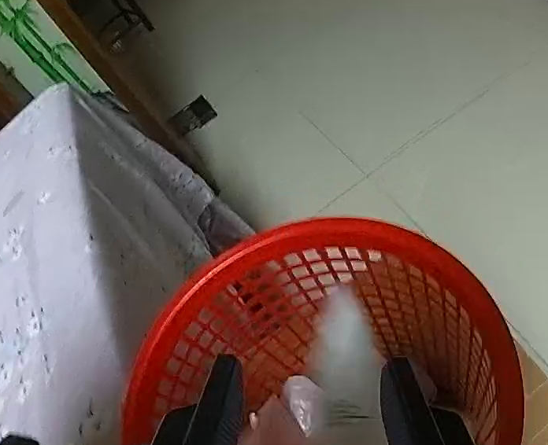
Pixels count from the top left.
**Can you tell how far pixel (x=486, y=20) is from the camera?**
149.8 centimetres

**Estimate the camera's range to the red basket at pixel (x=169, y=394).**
26.7 centimetres

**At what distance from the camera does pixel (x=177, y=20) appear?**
263.8 centimetres

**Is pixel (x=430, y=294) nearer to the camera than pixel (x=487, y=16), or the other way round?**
Pixel (x=430, y=294)

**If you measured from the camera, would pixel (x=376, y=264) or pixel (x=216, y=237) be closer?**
Pixel (x=376, y=264)

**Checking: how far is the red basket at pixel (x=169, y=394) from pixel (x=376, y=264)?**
14.2 centimetres

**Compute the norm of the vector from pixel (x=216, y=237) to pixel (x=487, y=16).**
129.5 centimetres

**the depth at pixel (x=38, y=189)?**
51.9 centimetres

